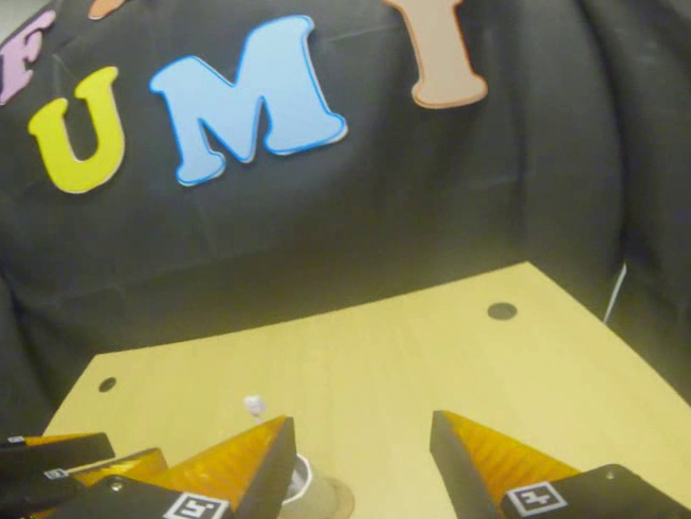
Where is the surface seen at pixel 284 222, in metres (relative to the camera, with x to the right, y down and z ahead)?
(-0.115, -0.081, 0.653)

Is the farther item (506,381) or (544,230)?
(544,230)

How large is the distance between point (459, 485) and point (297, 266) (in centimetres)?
62.2

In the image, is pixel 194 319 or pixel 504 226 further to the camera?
pixel 194 319

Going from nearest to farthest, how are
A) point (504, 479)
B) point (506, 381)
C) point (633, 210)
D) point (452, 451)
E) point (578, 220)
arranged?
1. point (504, 479)
2. point (452, 451)
3. point (506, 381)
4. point (633, 210)
5. point (578, 220)

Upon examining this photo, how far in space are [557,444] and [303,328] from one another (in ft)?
1.73

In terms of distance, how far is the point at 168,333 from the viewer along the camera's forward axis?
2.637ft

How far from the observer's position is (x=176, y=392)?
0.58 m

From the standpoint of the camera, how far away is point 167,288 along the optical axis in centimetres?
74.4

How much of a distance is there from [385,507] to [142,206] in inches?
29.64

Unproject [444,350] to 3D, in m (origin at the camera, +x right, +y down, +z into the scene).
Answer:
(0.155, 0.154, 0.505)

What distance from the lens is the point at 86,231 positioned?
2.266 feet

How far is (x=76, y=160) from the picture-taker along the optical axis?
1.997 feet

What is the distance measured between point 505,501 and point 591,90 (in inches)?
30.68

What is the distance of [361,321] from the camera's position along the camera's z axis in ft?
2.16

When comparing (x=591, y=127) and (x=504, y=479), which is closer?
(x=504, y=479)

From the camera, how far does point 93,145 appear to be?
0.59 metres

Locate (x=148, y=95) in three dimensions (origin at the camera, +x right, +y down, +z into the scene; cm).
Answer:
(-38.6, -38.7, 54.7)

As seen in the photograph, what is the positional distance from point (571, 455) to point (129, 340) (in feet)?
3.41

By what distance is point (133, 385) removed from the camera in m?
0.64

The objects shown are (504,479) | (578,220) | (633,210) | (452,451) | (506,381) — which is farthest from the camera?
(578,220)

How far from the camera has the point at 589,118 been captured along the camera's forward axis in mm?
520

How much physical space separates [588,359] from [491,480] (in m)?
0.42
